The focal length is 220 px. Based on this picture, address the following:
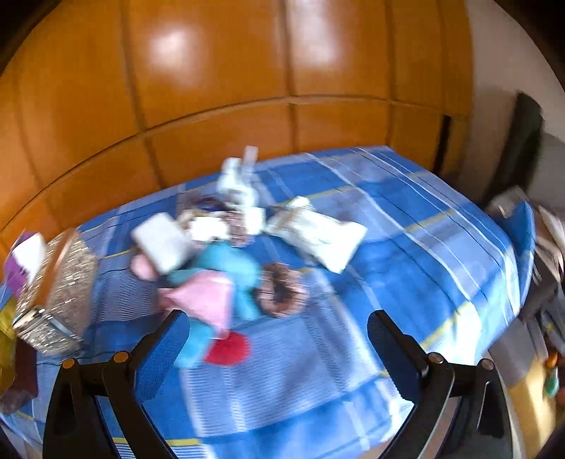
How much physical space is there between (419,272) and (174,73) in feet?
2.018

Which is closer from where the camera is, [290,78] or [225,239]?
[225,239]

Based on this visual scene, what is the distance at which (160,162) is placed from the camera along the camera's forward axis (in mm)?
469

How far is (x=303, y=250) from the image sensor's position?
0.298 m

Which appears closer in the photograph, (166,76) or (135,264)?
(135,264)

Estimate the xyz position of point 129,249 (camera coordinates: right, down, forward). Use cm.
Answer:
(-27.0, 0.5, 32.8)

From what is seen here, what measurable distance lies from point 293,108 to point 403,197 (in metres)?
0.367

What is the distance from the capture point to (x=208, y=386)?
16.8cm

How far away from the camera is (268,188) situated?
43.5 centimetres

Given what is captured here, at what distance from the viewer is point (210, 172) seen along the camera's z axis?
54.2 cm

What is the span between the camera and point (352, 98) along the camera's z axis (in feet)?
1.726

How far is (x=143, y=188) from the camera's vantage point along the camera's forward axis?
49.1cm

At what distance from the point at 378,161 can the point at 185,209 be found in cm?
50.0

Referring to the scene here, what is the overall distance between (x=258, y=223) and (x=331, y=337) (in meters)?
0.195

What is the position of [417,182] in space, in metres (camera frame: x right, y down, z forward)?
(0.340, -0.156, 0.433)

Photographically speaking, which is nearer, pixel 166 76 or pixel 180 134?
pixel 166 76

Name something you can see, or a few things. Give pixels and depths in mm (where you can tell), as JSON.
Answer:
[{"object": "brown scrunchie", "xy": [279, 290], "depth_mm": 244}, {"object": "blue checked cloth", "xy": [406, 226], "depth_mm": 320}, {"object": "white bunny toy", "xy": [240, 177], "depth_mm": 307}, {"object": "dark chair", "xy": [523, 141]}, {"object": "white packet", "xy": [318, 237], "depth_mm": 283}]

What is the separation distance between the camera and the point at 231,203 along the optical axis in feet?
1.088
